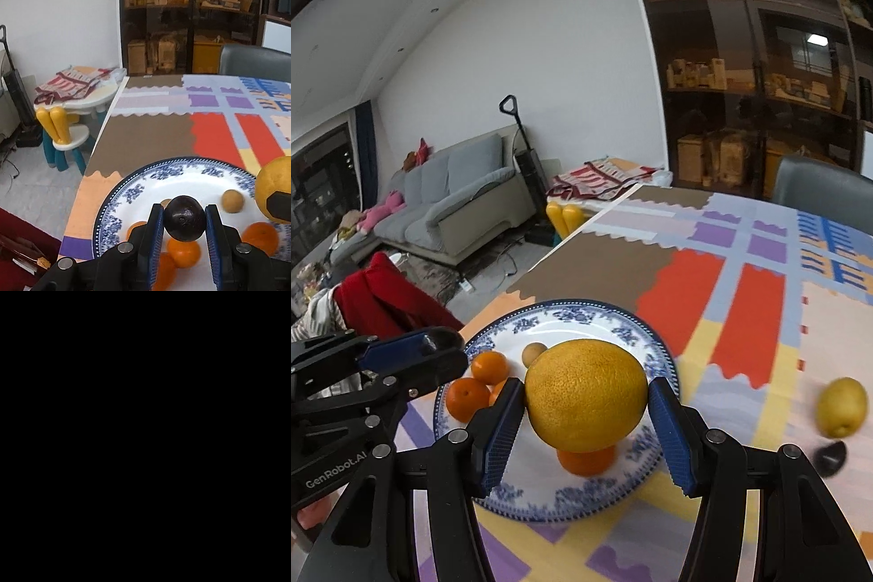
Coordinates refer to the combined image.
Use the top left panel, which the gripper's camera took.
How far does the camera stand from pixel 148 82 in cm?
55.2

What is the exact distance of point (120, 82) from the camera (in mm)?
1156

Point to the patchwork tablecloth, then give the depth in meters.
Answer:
[219, 133], 0.332 meters

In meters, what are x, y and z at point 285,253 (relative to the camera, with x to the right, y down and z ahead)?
(0.136, 0.109, 0.144)

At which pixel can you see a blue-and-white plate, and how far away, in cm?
(108,209), 21.5 cm

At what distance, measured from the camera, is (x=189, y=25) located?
0.991 meters

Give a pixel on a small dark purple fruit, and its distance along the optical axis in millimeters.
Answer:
(186, 223), 100 millimeters

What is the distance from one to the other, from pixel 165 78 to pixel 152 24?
0.765m

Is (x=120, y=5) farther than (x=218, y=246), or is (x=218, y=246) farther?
(x=120, y=5)

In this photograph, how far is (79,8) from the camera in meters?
1.201

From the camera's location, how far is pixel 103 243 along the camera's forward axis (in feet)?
0.597

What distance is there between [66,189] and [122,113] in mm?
990

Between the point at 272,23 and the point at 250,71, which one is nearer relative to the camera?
the point at 250,71

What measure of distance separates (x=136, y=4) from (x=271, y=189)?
127.0 cm

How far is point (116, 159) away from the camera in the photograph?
0.301 metres

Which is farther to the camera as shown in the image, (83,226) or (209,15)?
(209,15)

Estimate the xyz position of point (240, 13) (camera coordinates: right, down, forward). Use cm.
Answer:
(53.3, -83.5, 94.7)

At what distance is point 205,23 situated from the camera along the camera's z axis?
1.068 metres

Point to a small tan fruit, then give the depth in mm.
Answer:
[232, 201], 195 mm

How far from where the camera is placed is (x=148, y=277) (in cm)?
6.4

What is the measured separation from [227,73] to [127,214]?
1.913 feet
